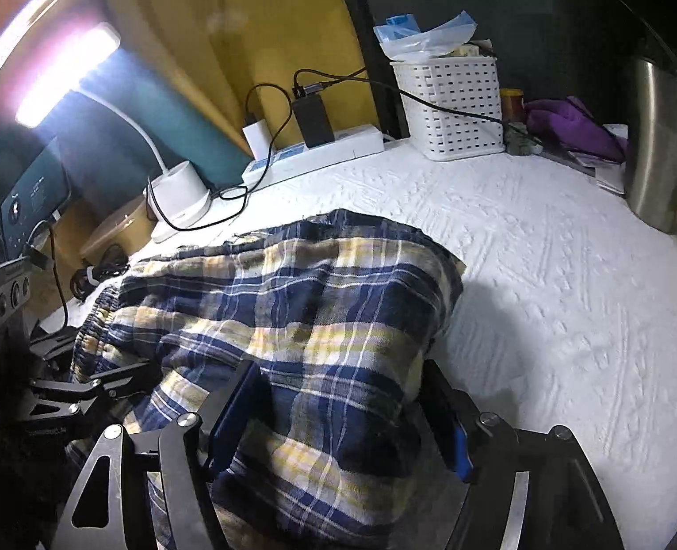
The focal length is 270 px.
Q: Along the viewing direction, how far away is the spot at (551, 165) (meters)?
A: About 0.207 meters
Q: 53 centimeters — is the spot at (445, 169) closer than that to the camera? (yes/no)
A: Yes
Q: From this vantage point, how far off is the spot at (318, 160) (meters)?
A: About 0.323 meters
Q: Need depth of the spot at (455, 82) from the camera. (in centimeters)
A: About 19.6 centimeters
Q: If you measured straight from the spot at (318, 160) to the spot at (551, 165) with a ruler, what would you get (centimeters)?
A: About 27.7 centimeters
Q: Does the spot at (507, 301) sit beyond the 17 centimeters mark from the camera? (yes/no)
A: No
